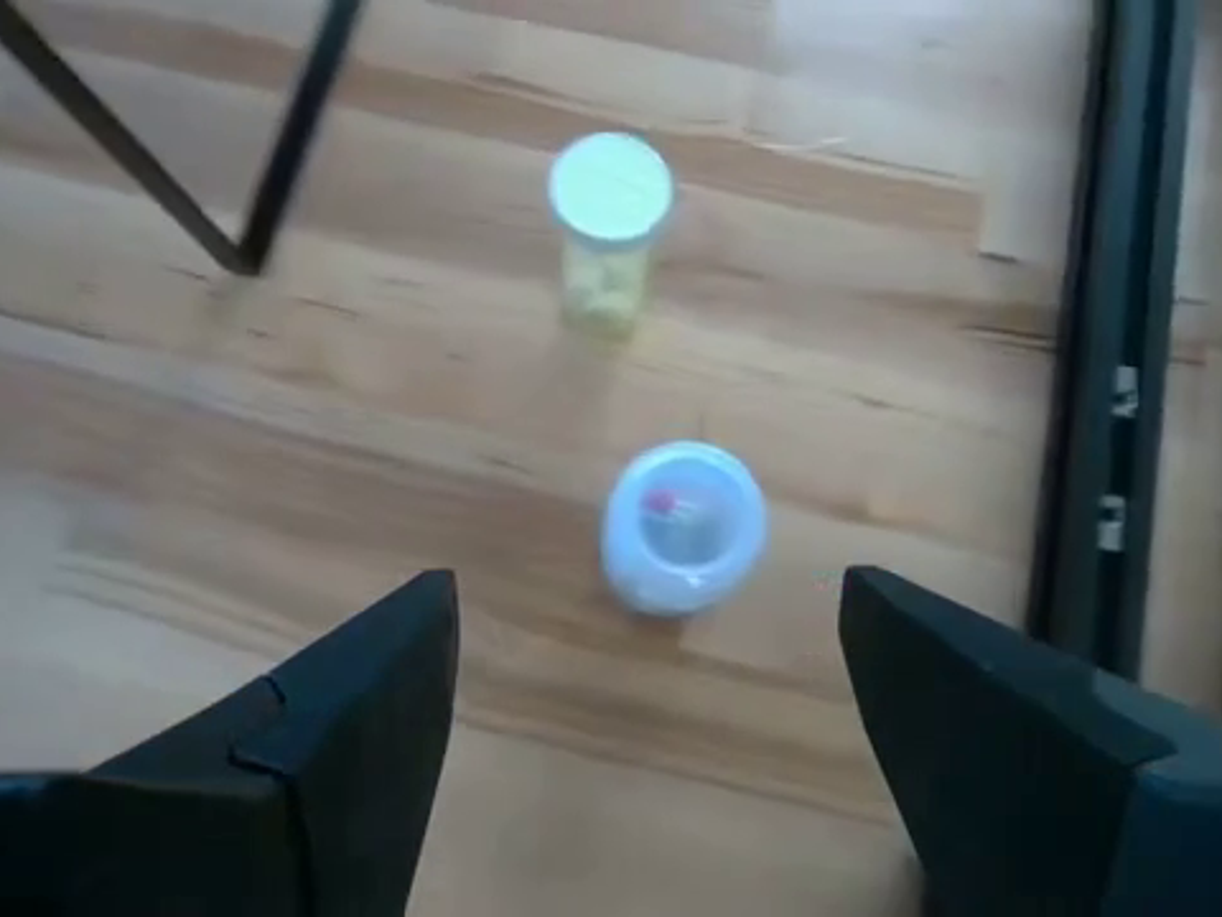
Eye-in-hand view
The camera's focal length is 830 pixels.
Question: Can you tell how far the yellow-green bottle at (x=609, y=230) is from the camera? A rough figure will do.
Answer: approx. 7 inches

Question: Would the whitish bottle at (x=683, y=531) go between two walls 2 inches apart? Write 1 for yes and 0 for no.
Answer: 1

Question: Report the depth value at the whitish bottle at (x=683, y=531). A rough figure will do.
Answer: approx. 7 inches

